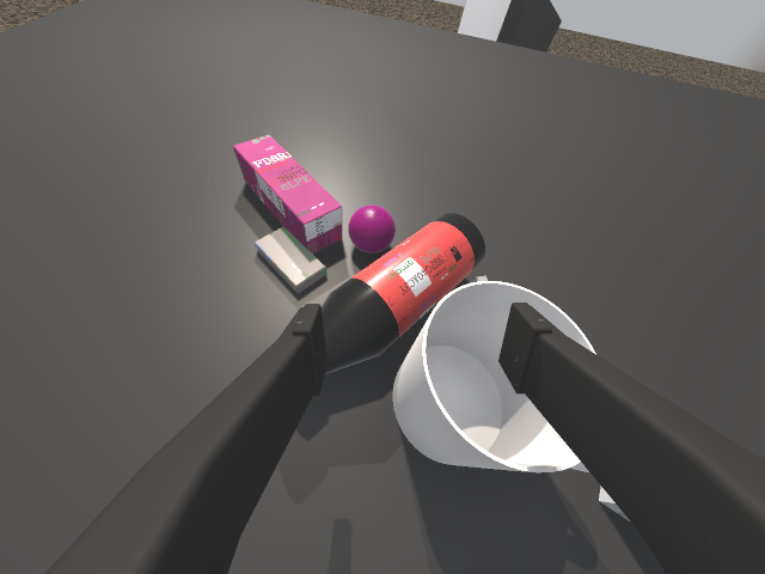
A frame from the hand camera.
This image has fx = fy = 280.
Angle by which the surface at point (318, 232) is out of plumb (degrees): 0 degrees
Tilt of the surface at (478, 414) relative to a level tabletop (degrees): 0 degrees
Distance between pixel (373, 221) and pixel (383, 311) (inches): 3 inches
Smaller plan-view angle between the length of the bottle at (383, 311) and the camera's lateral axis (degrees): 44 degrees
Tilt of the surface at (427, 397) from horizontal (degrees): 90 degrees
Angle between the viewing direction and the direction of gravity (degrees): 32 degrees
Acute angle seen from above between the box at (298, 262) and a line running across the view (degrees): 45 degrees
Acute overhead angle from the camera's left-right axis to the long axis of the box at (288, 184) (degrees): 49 degrees
